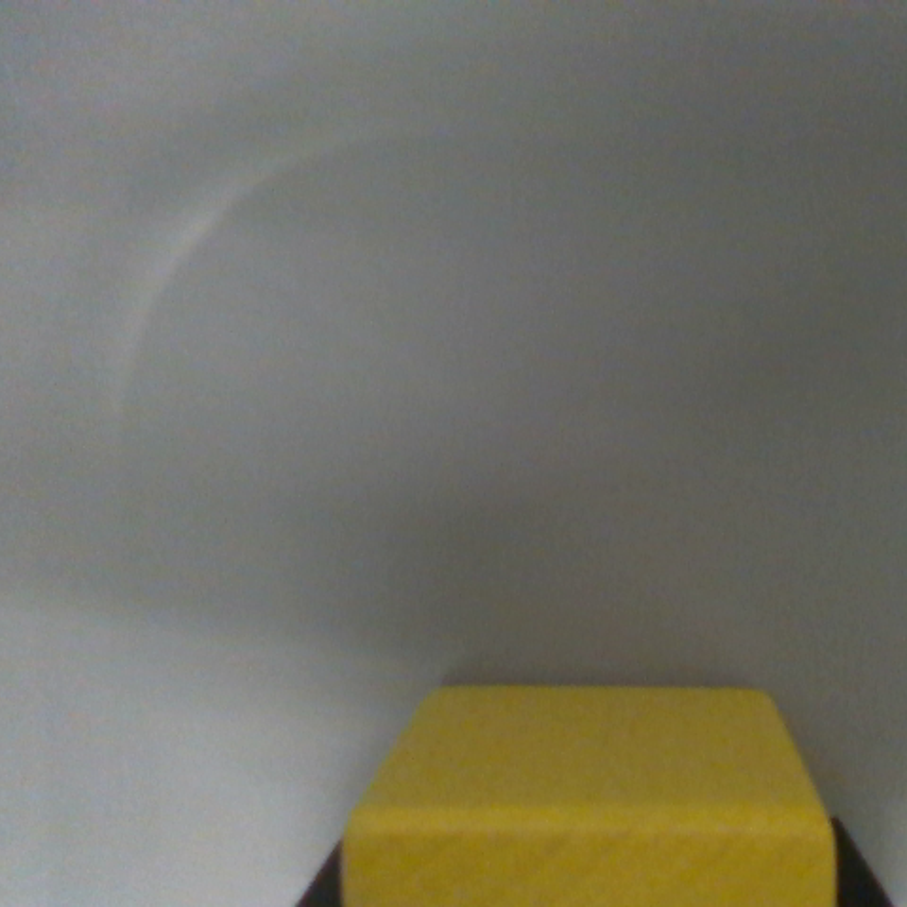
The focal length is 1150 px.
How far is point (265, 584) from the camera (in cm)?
14.4
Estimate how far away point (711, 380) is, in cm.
13.9
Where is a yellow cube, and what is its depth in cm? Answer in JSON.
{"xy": [520, 794], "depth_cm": 11.2}
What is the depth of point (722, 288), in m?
0.137
